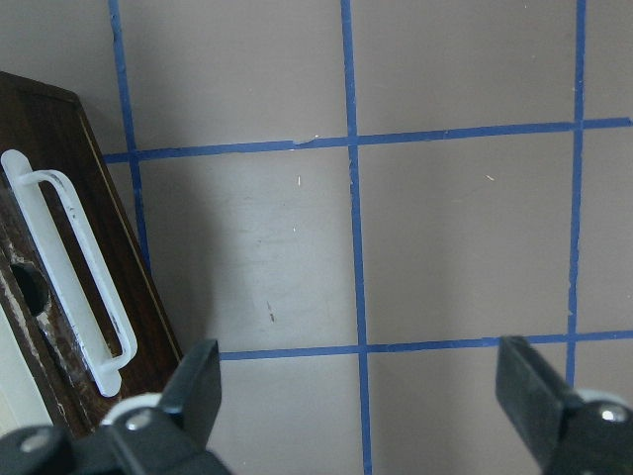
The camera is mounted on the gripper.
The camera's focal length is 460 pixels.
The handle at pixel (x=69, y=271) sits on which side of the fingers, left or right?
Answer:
My answer: left.
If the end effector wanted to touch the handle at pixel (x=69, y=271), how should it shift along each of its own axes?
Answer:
Go 8.5 in to the left, 1.2 in down and 7.7 in forward.
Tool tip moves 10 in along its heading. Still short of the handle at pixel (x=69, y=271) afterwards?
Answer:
No.
